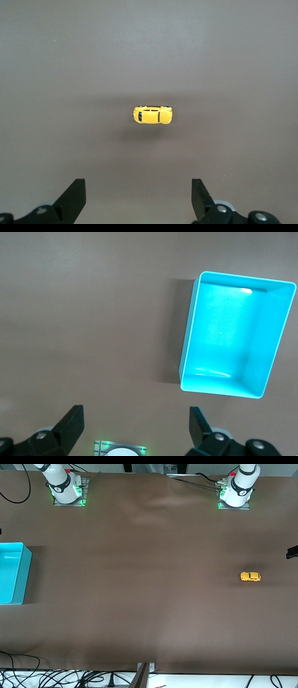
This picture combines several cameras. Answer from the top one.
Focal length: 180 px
**How far up or down in the gripper frame must the TCP shift to be aligned with the car seen at [152, 115]?
1. up by 0.031 meters
2. down by 0.031 meters**
1

**Teleop check — nudging the hand 0.19 meters forward, would it still be short of the car seen at [152, 115]?
1. Yes
2. No**
1

**How far should you strafe to line up with the car seen at [152, 115]? Measure in metres.**
right by 0.016 meters

